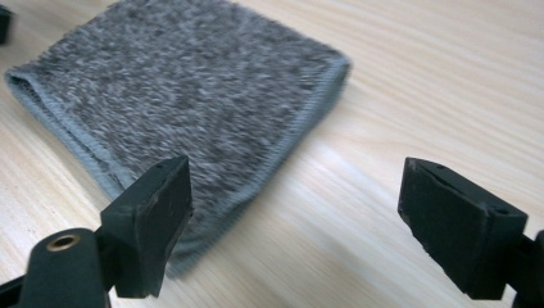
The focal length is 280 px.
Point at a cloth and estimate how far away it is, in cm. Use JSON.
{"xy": [186, 90], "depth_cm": 14.1}
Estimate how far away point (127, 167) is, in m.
0.120
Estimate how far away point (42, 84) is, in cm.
14.0
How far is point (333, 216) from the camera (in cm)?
13.2
